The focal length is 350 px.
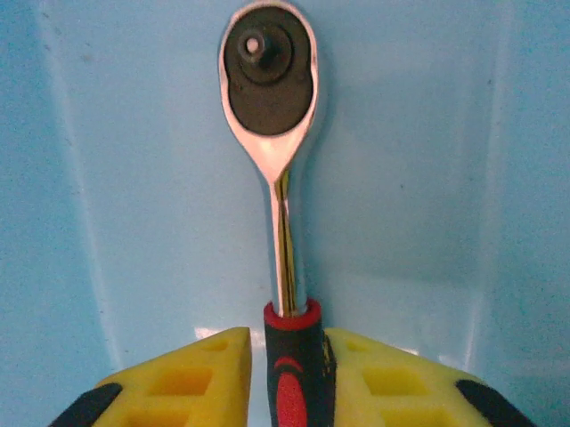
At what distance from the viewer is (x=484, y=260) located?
0.324 ft

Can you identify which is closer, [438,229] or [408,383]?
[408,383]

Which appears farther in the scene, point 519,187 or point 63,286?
point 63,286

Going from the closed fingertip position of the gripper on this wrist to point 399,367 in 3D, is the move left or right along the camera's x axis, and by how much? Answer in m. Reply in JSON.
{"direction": "right", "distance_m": 0.022}

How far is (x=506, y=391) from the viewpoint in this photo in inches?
4.22

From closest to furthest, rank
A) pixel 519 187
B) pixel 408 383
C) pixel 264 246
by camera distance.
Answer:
pixel 408 383
pixel 519 187
pixel 264 246

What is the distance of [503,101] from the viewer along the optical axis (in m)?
0.087

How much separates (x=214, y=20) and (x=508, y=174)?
91 millimetres

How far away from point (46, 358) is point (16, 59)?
0.100 metres

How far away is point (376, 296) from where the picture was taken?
11.0 centimetres

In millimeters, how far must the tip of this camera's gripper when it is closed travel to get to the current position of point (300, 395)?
13

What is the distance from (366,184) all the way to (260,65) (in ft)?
0.145

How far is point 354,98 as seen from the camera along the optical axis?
0.096 metres

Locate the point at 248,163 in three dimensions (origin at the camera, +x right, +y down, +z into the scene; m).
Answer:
(-0.010, -0.016, 0.107)

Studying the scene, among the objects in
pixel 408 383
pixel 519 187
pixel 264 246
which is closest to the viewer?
pixel 408 383

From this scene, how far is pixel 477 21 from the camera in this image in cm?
8.4

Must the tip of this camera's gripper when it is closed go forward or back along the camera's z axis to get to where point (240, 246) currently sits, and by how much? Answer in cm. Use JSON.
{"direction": "forward", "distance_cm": 2.3}

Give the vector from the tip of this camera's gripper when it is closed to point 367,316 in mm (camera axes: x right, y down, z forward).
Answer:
(27, -2, 20)

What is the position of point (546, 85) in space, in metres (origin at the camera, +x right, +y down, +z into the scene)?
(0.064, -0.031, 0.084)

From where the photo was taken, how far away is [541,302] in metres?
0.098

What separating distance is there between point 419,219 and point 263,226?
4.7 cm

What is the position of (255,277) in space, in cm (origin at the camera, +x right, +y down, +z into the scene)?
(-0.9, 2.1, 11.8)

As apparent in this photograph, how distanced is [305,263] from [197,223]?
0.126 ft

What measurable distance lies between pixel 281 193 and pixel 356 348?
0.134 ft

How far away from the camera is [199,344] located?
7.9cm

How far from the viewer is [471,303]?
10.3 cm

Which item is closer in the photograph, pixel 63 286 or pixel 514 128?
pixel 514 128
